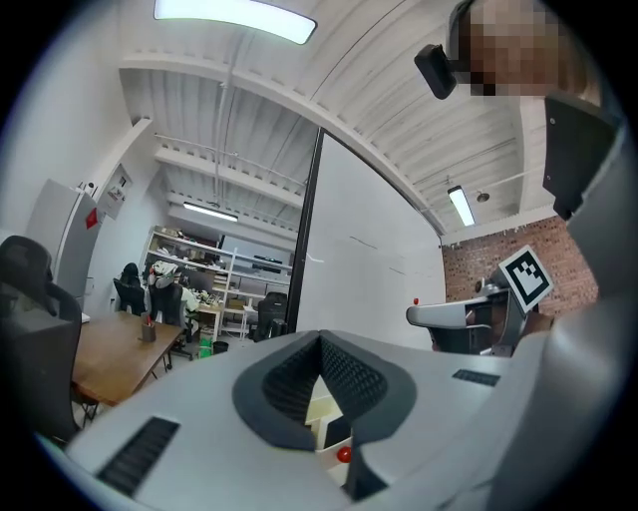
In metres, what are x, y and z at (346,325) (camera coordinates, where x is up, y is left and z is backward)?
(-0.185, -0.070, -0.365)

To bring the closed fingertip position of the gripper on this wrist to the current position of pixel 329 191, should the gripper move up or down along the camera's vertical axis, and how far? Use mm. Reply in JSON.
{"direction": "up", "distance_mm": 240}

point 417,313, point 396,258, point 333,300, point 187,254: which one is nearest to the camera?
point 417,313

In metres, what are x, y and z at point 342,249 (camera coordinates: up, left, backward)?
(0.015, -0.063, -0.407)

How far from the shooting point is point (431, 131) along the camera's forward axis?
1337mm

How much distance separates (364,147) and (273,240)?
3.939 m

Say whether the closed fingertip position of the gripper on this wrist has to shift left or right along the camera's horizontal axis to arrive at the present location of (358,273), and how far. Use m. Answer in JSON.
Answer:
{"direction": "right", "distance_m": 0.105}

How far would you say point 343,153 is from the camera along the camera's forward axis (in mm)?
516

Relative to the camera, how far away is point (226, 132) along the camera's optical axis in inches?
63.67

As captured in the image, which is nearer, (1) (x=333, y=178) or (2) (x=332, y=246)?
(2) (x=332, y=246)

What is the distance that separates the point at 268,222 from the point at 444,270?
14.665 ft

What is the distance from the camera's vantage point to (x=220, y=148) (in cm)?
188.3

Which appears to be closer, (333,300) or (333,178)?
(333,300)

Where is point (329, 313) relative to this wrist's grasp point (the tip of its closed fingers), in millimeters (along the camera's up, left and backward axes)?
(-88, -16, -233)

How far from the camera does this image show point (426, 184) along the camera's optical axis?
2239 millimetres

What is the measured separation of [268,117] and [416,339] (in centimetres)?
256.3

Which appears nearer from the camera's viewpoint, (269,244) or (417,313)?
(417,313)

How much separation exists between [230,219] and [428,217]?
4623 millimetres

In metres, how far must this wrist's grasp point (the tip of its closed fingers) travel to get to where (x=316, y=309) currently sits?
0.228

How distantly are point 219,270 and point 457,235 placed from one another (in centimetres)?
611.1

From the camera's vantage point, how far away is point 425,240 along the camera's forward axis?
2.863 ft

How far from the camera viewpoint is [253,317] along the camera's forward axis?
3.290m

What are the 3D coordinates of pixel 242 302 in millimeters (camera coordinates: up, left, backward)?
(-1316, 2074, -3714)

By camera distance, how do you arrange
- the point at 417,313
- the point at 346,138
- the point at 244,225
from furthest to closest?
1. the point at 244,225
2. the point at 346,138
3. the point at 417,313

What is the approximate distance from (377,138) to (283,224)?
3.525 m

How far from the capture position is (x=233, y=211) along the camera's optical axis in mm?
3947

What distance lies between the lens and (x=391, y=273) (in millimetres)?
534
